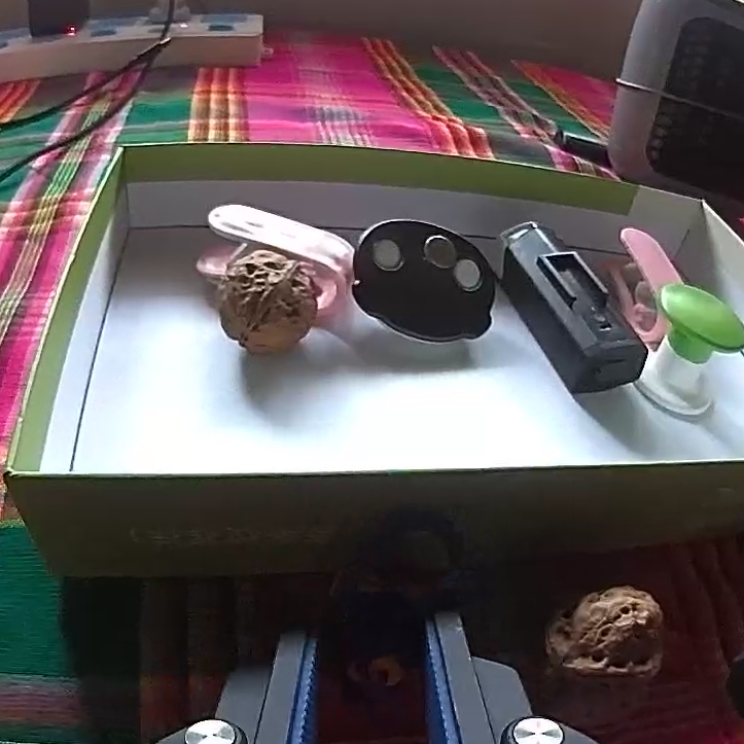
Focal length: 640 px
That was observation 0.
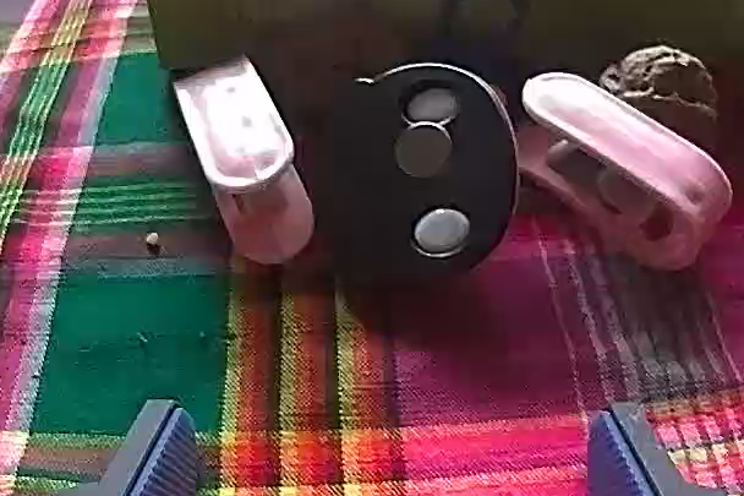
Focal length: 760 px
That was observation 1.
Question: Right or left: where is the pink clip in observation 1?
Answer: right

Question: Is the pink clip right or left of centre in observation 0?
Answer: right

